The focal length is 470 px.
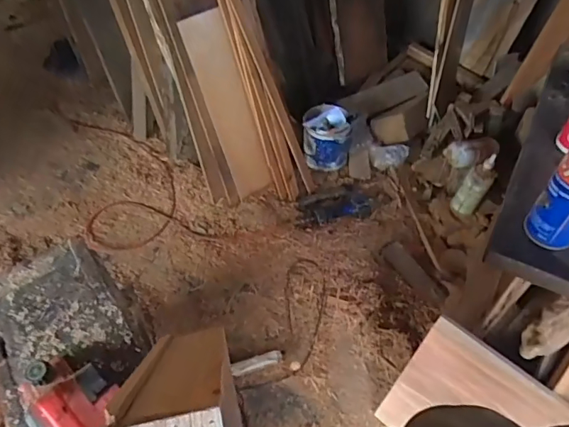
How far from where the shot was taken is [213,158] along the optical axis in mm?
1726

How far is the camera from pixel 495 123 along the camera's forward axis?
62.82 inches

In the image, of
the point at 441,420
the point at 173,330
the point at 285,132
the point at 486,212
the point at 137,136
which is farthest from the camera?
the point at 137,136

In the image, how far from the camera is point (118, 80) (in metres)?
2.038

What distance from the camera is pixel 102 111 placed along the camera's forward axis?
225.0 centimetres

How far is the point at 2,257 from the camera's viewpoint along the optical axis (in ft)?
5.353

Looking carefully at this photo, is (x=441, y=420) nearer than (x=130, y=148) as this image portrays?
Yes

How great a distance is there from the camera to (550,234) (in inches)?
24.23

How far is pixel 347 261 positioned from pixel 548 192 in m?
1.032

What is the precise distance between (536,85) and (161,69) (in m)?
1.430

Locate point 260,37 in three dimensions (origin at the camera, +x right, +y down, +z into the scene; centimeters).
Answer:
(-9.4, -68.0, 179.4)

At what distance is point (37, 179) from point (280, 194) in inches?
38.62

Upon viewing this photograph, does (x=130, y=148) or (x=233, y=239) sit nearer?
(x=233, y=239)

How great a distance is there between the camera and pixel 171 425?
34.2 centimetres

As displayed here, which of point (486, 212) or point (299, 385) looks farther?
point (486, 212)

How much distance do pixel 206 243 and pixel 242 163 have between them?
0.332 metres

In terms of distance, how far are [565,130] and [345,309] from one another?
91.9 centimetres

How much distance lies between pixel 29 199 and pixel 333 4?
158.8 cm

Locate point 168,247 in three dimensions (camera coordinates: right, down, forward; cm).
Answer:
(-42.5, 12.6, 170.7)

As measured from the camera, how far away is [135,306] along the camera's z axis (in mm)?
1310

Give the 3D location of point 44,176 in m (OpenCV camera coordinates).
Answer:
(-0.974, -0.151, 1.888)

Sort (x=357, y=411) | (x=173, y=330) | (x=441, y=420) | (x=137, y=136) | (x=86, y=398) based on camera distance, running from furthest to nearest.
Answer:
1. (x=137, y=136)
2. (x=173, y=330)
3. (x=357, y=411)
4. (x=86, y=398)
5. (x=441, y=420)

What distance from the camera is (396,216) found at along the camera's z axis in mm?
1729
